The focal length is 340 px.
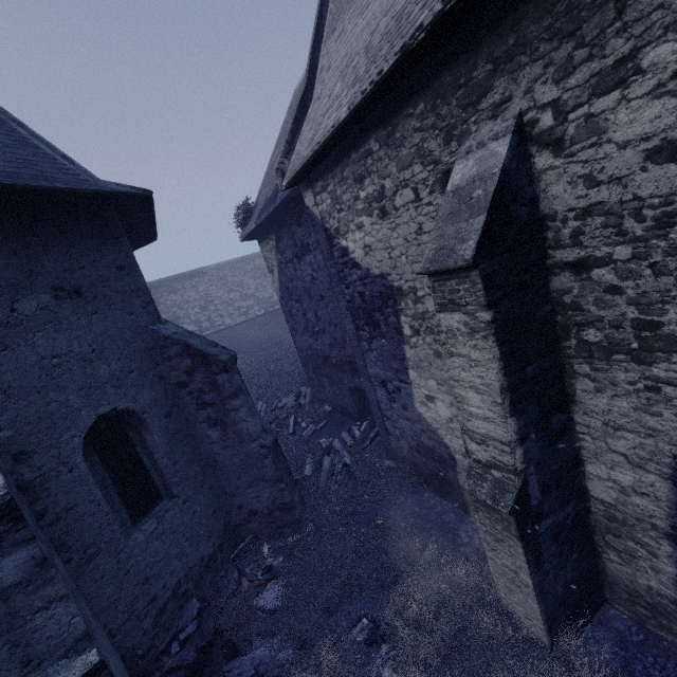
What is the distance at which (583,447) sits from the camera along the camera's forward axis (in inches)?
150

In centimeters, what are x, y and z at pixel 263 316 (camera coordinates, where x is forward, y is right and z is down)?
(3222, -710, -206)

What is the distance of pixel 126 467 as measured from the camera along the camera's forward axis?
5383 mm

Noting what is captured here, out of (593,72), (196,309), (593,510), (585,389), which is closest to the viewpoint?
(593,72)

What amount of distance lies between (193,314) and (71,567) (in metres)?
28.9

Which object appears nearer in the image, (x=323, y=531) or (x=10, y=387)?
(x=10, y=387)

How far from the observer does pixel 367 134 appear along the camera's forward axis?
4855 mm

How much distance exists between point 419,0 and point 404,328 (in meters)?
4.04

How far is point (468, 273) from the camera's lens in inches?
121

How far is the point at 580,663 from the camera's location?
3701 mm

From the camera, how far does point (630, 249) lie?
9.12 ft

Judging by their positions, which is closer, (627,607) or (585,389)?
(585,389)

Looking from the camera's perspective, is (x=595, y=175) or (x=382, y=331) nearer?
(x=595, y=175)

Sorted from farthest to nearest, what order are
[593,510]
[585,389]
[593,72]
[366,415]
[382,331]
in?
[366,415] > [382,331] > [593,510] > [585,389] > [593,72]

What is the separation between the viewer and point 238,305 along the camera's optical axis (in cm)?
3241

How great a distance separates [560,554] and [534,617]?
759mm

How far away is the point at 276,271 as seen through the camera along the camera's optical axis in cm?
1216

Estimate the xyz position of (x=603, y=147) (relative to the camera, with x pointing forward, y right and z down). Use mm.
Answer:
(2688, 2104, -1516)

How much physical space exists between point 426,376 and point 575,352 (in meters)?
2.55

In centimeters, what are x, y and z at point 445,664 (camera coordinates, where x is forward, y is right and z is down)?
(391, 124, 377)

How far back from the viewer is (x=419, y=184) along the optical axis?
4.39m

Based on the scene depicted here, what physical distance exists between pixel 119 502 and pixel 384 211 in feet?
19.8

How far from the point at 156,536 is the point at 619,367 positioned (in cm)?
672
